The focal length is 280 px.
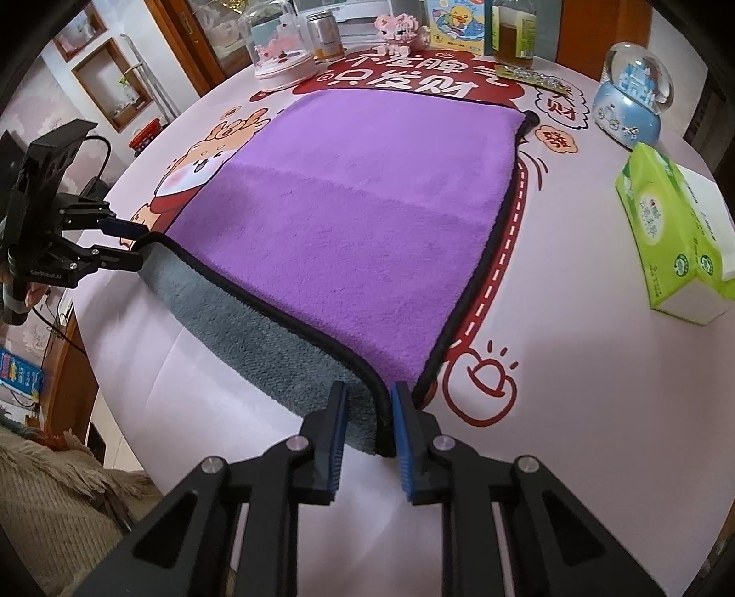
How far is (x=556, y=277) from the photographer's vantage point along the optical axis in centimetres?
15.4

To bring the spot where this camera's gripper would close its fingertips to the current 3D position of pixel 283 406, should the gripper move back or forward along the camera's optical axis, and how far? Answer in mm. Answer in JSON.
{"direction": "forward", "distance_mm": 25}

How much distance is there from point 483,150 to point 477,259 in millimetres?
115

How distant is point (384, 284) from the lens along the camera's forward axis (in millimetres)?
168

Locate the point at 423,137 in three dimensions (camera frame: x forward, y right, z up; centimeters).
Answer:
(21.3, 4.9, 16.0)

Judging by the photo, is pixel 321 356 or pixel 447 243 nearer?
pixel 321 356

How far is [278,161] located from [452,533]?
0.958ft

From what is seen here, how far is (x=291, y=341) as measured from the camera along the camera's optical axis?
0.482ft

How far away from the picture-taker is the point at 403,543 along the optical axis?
4.54 inches

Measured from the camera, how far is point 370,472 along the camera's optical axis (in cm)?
13.4

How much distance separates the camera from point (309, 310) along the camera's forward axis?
169 mm

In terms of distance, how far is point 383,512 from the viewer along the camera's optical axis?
0.124 m

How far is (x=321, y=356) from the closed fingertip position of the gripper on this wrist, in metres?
0.032

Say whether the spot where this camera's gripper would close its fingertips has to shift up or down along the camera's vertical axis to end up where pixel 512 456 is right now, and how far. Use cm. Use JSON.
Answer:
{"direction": "down", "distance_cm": 4.0}

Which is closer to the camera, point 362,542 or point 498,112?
point 362,542

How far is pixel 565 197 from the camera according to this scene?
0.175 meters

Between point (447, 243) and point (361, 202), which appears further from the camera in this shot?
point (361, 202)

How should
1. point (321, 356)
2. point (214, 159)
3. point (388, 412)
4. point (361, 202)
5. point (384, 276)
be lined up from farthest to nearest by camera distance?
point (214, 159) > point (361, 202) > point (384, 276) > point (321, 356) > point (388, 412)

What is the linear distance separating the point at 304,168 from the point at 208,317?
0.151m

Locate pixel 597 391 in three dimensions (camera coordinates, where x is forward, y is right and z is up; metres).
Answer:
(0.125, 0.140, -0.046)

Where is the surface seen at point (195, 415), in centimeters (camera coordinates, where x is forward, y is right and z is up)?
(16.1, -12.1, -7.0)

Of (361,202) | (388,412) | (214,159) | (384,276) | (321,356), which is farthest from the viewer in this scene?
(214,159)

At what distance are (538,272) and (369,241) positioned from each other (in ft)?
0.373

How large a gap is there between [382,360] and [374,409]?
36 millimetres

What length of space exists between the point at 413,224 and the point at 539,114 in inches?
9.91

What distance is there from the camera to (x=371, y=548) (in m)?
0.116

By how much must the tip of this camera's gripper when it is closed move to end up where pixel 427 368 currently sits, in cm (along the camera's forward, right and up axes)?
(1.6, 3.0, 0.9)
